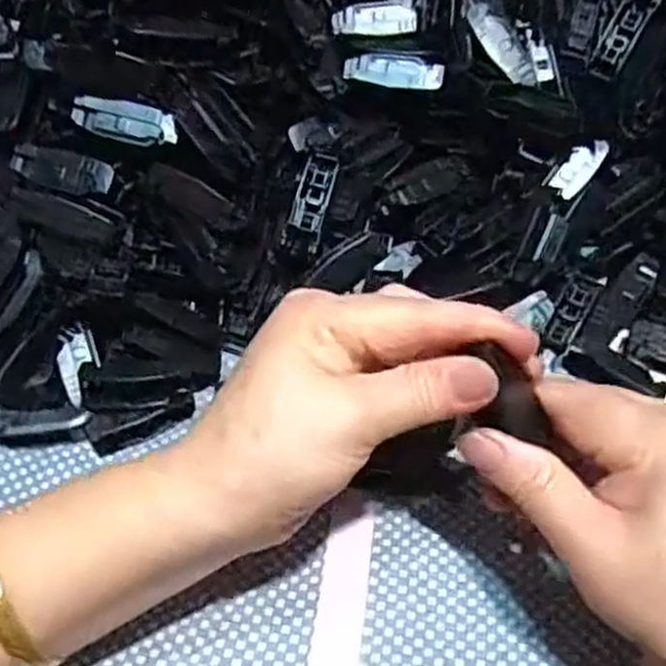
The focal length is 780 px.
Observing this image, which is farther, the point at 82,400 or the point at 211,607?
the point at 82,400

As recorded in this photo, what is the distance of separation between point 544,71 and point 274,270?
6.55 inches

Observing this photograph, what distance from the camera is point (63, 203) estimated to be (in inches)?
14.00

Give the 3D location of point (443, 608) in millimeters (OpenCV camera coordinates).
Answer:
(44, 109, 307)

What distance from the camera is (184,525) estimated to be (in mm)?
227

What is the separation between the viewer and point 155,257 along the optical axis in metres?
0.358

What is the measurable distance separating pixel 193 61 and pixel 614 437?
0.810 feet

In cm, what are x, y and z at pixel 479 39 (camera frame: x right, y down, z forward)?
(7.2, -14.4, 38.3)

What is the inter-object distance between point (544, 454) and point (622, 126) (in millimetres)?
209

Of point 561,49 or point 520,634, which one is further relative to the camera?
point 561,49

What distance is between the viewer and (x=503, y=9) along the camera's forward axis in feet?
1.285

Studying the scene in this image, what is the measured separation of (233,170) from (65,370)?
0.118 metres

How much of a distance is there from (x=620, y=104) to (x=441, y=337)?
0.215 m

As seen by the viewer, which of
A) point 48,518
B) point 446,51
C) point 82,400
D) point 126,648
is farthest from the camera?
point 446,51

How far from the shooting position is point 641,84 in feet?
1.290

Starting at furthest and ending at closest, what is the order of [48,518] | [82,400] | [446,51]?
[446,51]
[82,400]
[48,518]

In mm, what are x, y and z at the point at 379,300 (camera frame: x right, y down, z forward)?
(15, -10, 250)

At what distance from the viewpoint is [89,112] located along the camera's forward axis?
1.145ft

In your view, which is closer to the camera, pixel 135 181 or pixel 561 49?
pixel 135 181

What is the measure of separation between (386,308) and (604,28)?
0.814ft

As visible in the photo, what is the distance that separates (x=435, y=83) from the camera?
1.240ft

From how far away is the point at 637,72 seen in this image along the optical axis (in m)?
0.394

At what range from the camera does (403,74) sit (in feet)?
1.246
